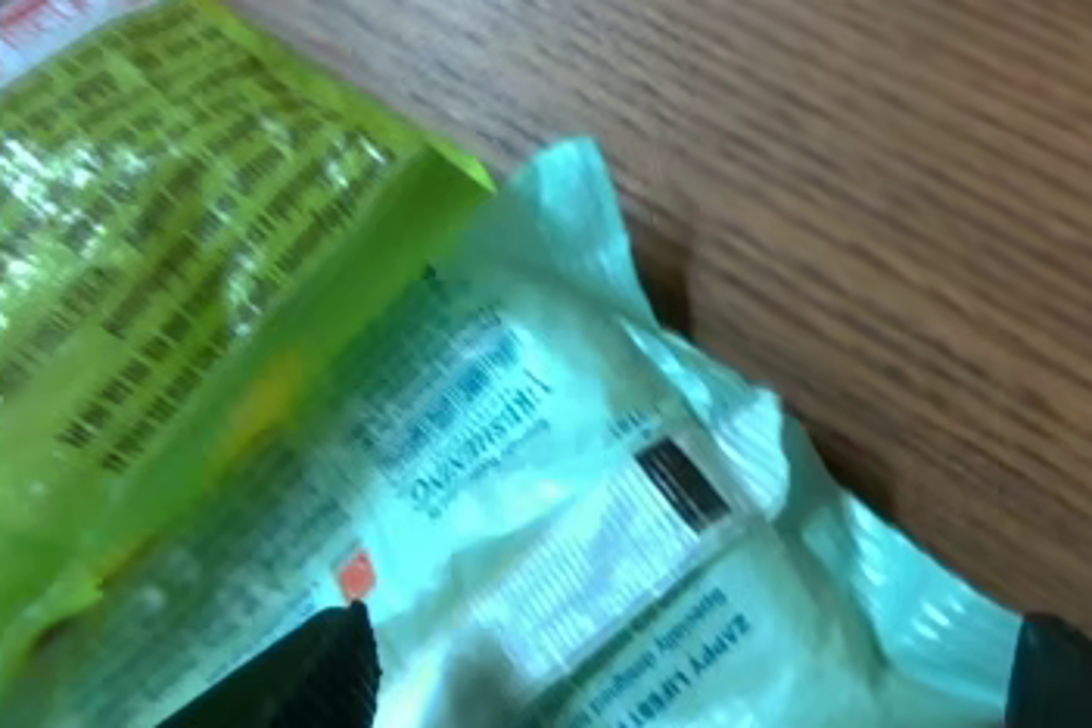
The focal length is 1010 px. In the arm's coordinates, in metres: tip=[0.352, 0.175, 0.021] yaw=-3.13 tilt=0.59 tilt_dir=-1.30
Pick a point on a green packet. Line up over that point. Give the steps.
Green packet: pixel (73, 216)
Where the gripper would land: (690, 656)
Error right in the picture ≈ -0.070 m
Error up in the picture ≈ 0.045 m
Picture right, in the arm's axes = (cos(yaw), sin(yaw)) = (cos(-3.13), sin(-3.13)) = (-1.000, -0.012)
Picture up, in the arm's axes = (-sin(yaw), cos(yaw)) = (0.012, -1.000)
Move = error right · picture right + error up · picture up = -0.070 · (-1.000, -0.012) + 0.045 · (0.012, -1.000) = (0.071, -0.044) m
New position = tip + move = (0.352, 0.175) + (0.071, -0.044) = (0.423, 0.131) m
Distance to move = √(0.071² + (-0.044)²) = 0.084 m
Lined up to begin with (within 0.02 m)? 0.084 ≥ 0.02, so no
